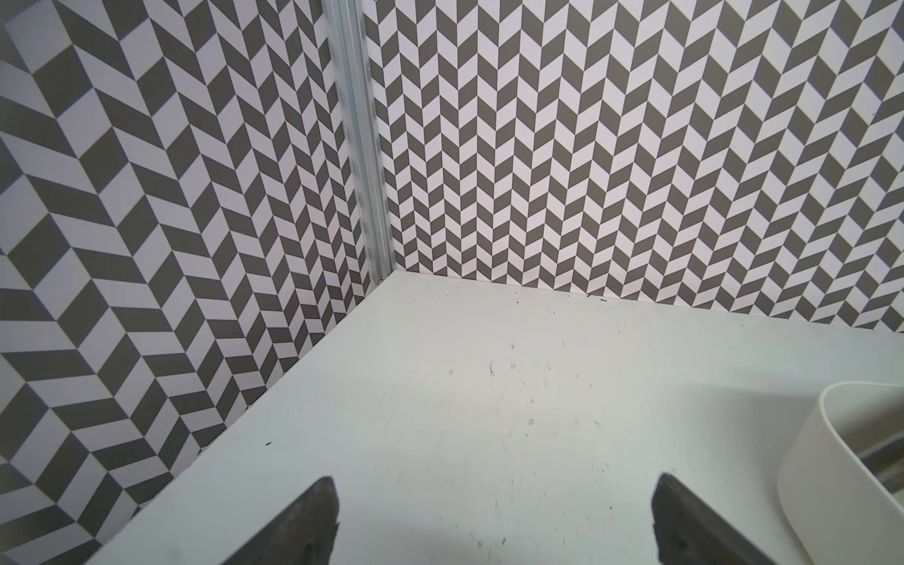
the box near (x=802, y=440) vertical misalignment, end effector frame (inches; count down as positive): 3
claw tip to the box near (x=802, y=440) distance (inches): 10
